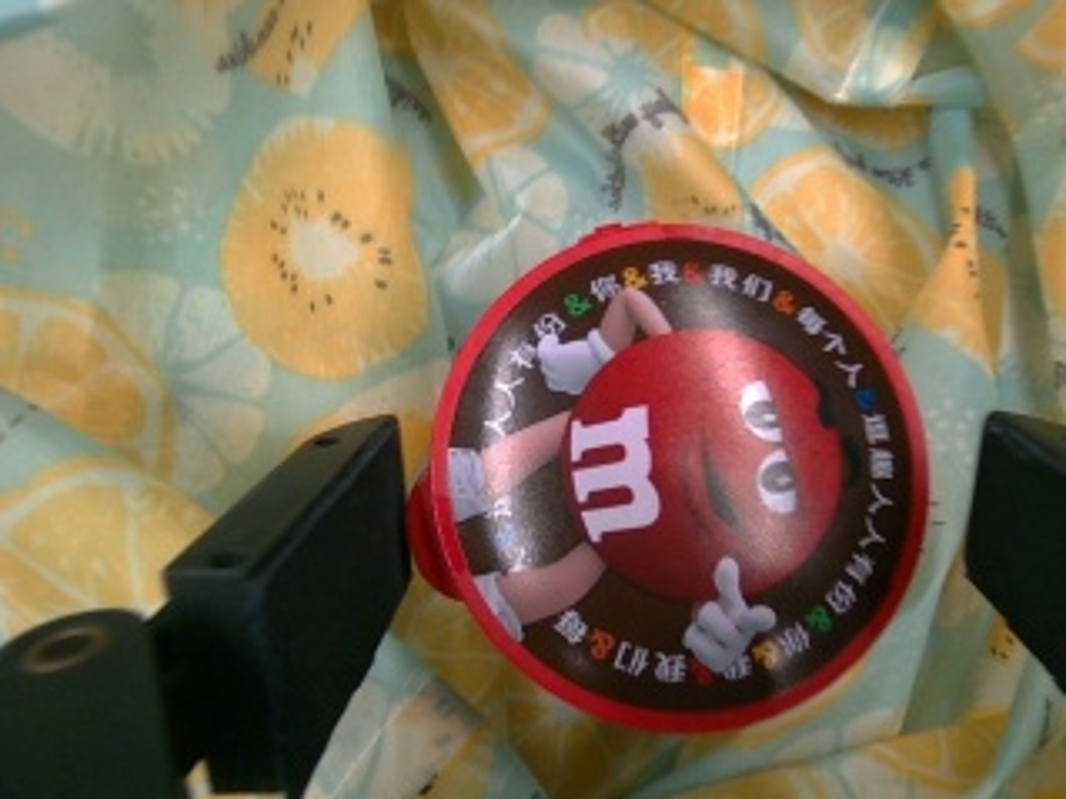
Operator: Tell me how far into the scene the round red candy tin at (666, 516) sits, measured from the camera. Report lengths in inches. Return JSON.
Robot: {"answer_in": 3.4}
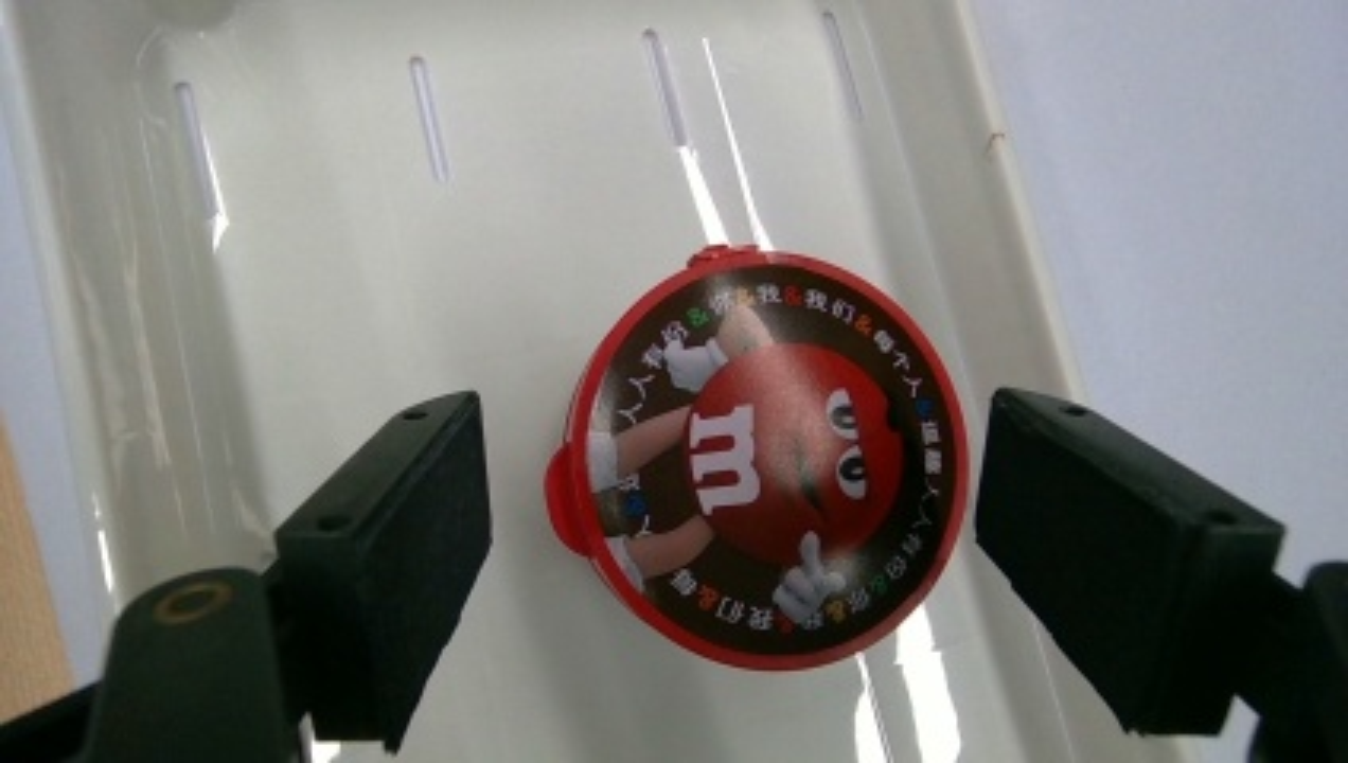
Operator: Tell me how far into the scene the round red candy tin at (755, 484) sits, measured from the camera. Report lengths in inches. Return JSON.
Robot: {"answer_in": 4.0}
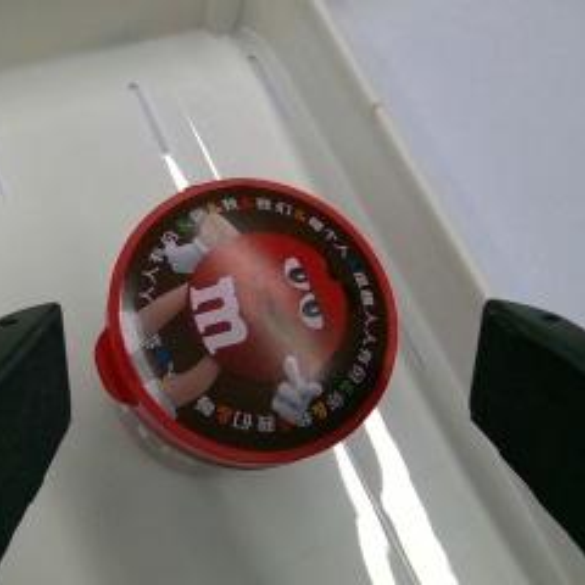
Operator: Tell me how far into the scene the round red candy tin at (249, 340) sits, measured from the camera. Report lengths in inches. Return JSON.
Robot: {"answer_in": 4.3}
